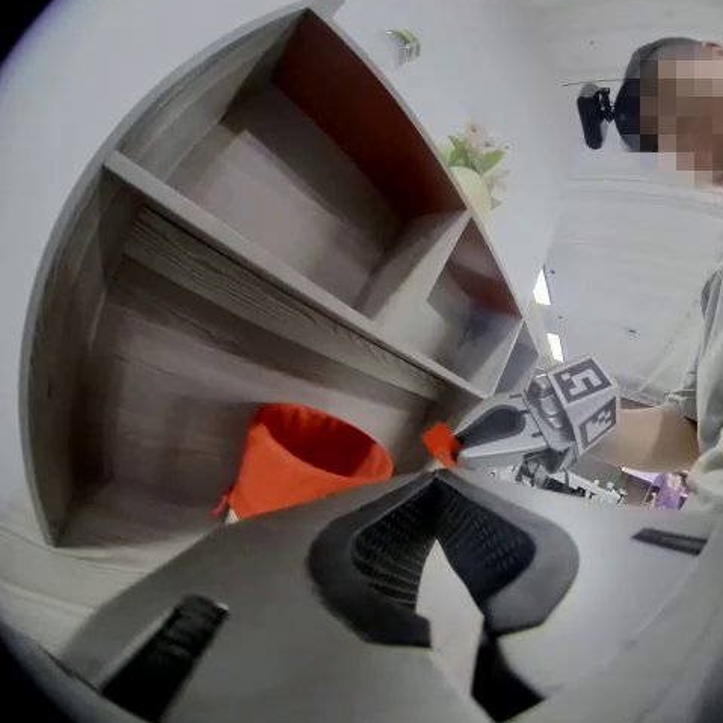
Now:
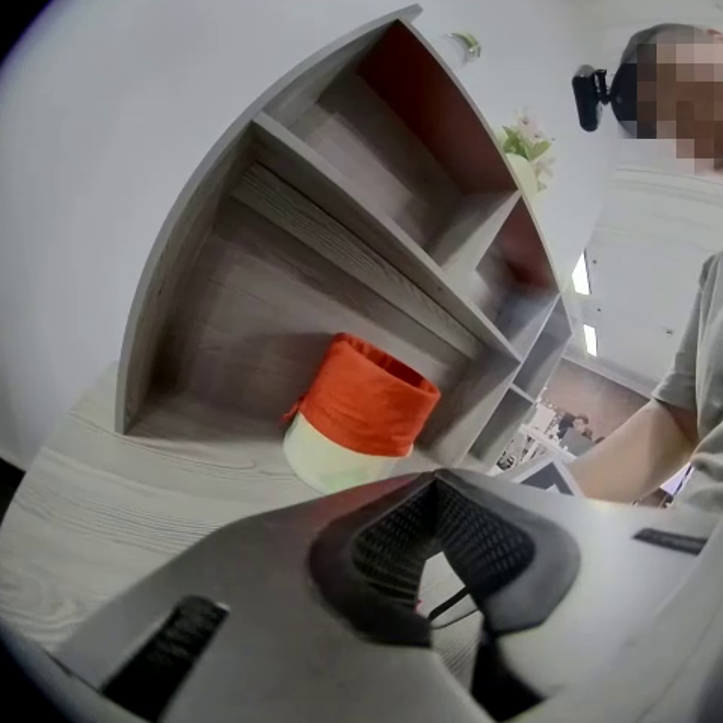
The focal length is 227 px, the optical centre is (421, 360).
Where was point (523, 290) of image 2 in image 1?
[483, 316]
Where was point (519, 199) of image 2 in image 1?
[470, 220]
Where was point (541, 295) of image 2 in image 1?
[503, 320]
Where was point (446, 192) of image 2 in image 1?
[385, 218]
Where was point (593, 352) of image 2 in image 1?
[559, 357]
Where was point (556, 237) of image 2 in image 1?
[514, 255]
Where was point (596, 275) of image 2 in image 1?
[556, 284]
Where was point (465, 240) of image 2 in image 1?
[410, 272]
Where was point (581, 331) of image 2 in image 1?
[545, 340]
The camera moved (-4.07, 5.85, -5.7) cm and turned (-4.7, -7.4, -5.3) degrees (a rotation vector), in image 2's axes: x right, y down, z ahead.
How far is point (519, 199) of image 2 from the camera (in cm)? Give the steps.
Match in image 1: (470, 220)
Lens distortion: too large to triangulate
Depth ≈ 32.4 cm
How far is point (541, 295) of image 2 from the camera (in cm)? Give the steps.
Match in image 1: (503, 320)
Lens distortion: too large to triangulate
Depth ≈ 55.5 cm
